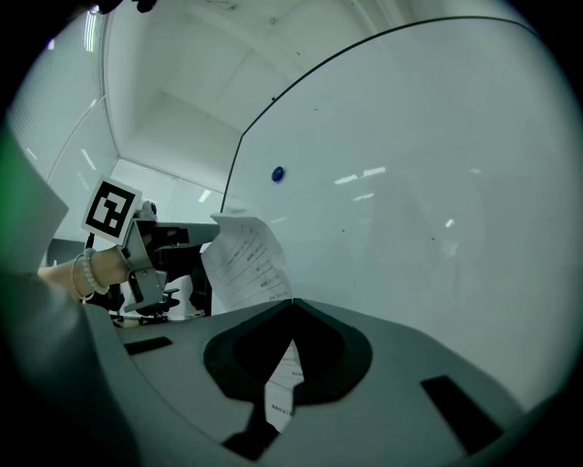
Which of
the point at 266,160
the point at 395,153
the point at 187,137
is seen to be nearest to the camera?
the point at 395,153

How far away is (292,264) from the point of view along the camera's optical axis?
17.5cm

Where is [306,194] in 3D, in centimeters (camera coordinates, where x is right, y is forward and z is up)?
(1.9, 18.6, 5.2)

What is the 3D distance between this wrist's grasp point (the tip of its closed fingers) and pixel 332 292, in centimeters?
5.3

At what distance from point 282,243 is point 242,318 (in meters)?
0.134

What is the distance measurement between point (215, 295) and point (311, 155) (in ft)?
1.521

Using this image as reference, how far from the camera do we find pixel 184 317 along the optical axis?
1.719 meters

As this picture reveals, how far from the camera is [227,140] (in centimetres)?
239.2

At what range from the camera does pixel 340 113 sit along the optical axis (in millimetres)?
170

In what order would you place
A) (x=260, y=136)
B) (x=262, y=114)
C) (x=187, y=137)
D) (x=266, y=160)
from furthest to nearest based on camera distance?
(x=187, y=137) → (x=262, y=114) → (x=260, y=136) → (x=266, y=160)

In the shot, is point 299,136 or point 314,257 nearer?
point 314,257

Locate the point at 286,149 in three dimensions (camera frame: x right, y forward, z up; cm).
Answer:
(-1.2, 25.1, 16.6)

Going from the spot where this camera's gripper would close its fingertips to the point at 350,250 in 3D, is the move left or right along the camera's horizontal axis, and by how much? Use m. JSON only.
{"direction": "right", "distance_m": 0.063}

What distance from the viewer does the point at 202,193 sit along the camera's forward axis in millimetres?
2175

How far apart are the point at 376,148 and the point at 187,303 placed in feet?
9.138

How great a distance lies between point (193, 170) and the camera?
2.022 m

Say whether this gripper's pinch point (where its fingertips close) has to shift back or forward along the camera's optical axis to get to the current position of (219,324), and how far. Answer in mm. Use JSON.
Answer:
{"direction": "back", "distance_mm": 45}

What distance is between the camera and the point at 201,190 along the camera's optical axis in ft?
7.103

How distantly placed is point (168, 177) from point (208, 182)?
0.699 meters

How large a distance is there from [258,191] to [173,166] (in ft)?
8.699

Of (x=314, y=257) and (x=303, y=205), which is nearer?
(x=314, y=257)

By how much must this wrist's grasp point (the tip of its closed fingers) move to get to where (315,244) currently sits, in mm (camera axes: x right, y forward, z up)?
(34, 51, 38)

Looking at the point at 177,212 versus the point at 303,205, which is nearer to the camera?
the point at 303,205

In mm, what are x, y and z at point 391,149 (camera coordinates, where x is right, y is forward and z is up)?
(103, 113, 87)

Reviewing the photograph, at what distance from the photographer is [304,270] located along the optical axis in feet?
0.524

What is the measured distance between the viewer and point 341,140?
0.161 metres

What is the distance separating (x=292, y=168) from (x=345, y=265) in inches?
7.01
